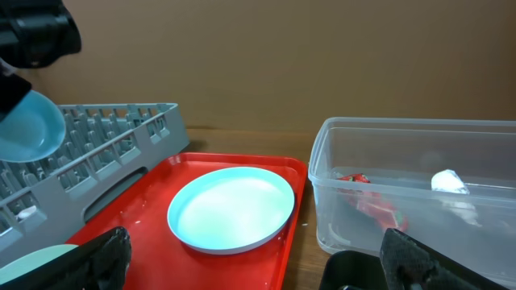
1. Left or right of the claw is the plate near [230, 209]?
Options: right | left
left
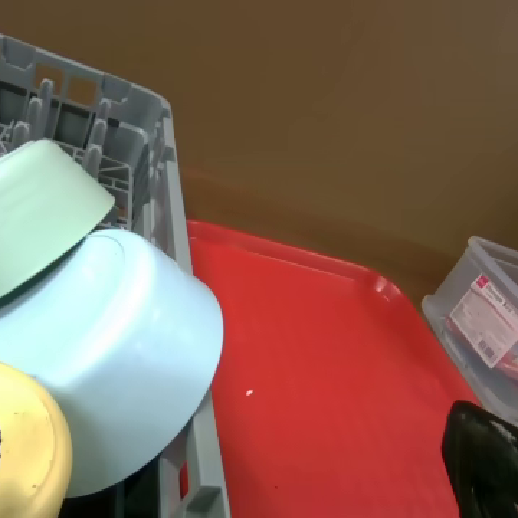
2. Left or right of the claw is the bowl near [110, 328]?
Options: left | right
left
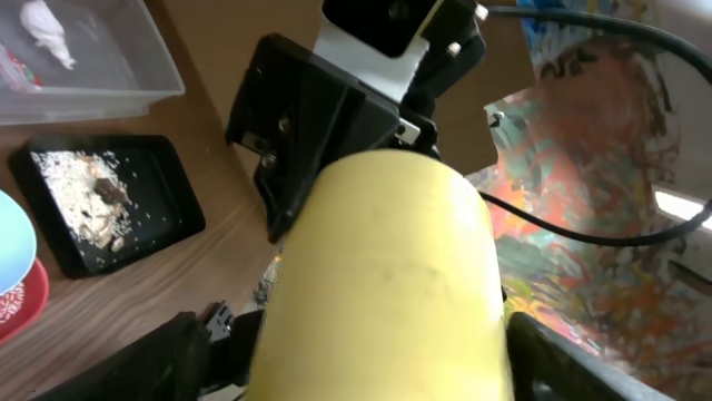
3. Left or right of the claw is the round plate near [18, 240]?
Options: right | left
left
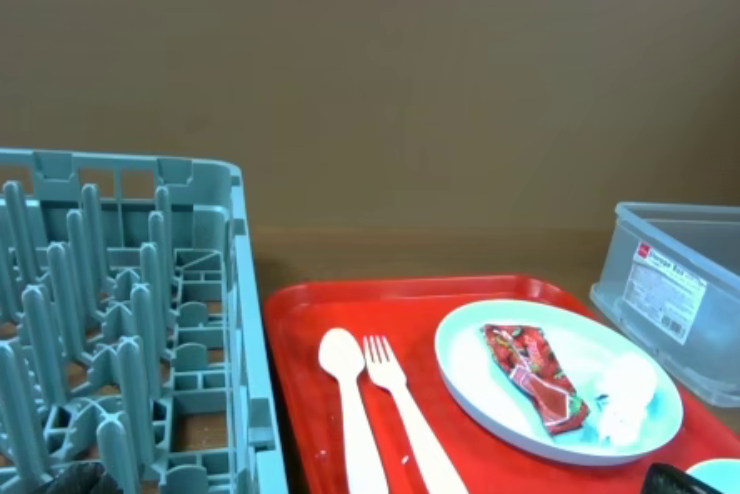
4. Left or right of the claw is the round plate near [589, 346]?
Options: right | left
right
